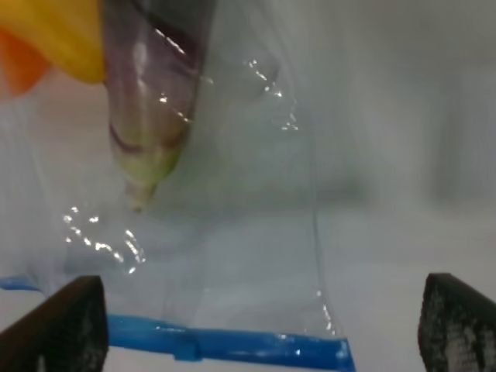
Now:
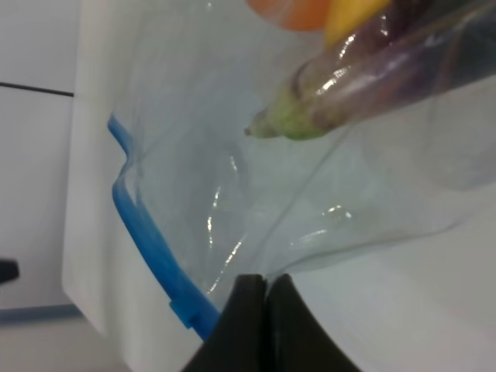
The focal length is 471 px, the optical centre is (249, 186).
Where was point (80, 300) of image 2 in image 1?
out of view
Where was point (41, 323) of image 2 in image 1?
out of view
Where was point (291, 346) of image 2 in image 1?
on the gripper
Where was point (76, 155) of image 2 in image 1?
out of view
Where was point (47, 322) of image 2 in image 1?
out of view
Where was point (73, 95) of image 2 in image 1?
out of view
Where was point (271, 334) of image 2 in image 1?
on the gripper
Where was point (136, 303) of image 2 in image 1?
out of view
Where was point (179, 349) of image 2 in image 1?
out of view
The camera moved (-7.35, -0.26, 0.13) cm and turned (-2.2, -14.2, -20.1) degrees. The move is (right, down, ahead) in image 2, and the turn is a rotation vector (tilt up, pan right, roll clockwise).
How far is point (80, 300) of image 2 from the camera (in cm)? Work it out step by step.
Match in image 1: out of view, so can't triangulate
Depth ~ 59.7 cm
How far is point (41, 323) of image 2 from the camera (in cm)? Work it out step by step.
Match in image 1: out of view, so can't triangulate
Depth ~ 67.7 cm
